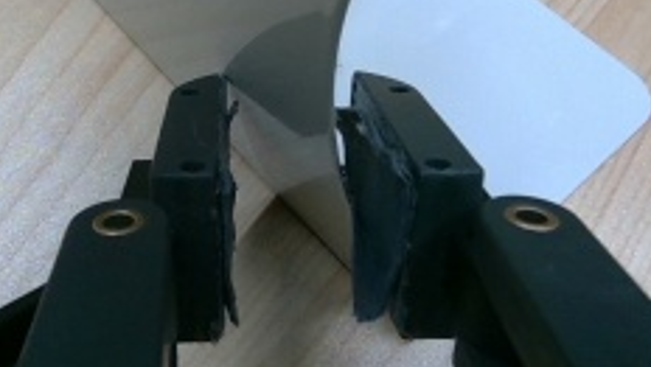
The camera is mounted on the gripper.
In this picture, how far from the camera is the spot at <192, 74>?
It's roughly 11.2 cm from the lens.

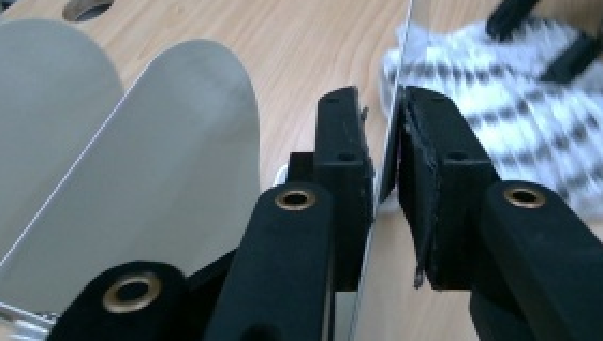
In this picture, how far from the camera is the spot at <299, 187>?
It's roughly 8.0 cm from the lens.

